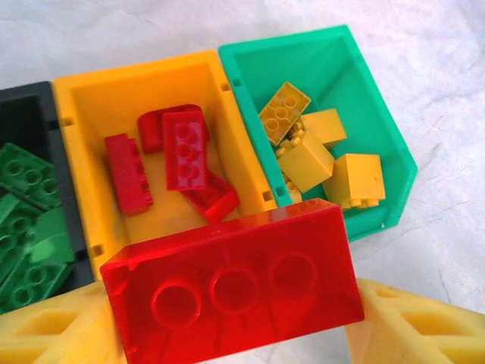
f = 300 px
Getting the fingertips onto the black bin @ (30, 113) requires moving 6.0 in to the left, 0.9 in up and 5.9 in forward.
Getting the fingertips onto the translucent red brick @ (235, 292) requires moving 0.1 in to the left, 0.4 in up and 0.4 in back.
